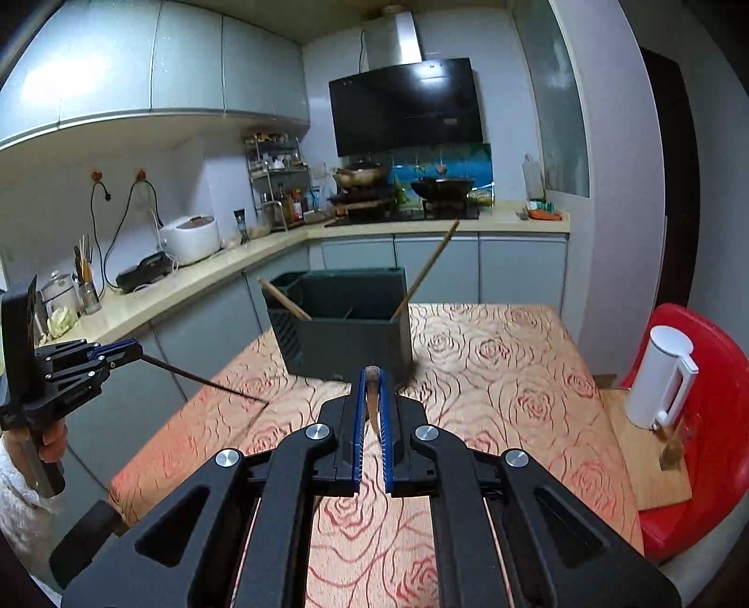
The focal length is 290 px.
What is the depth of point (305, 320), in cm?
41.4
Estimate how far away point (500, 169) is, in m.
1.397
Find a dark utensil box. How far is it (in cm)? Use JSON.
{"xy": [349, 334], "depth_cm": 39.9}
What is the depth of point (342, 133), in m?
1.494
